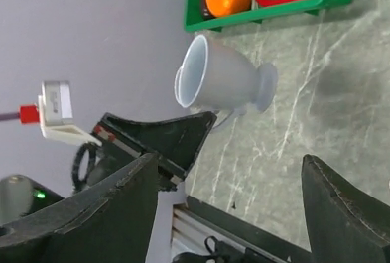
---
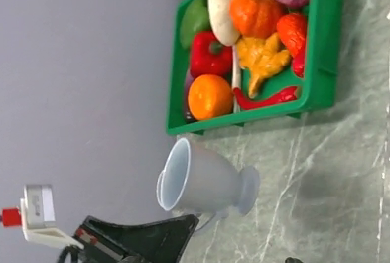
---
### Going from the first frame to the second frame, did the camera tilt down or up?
Up.

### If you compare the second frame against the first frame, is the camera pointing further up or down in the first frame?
Down.

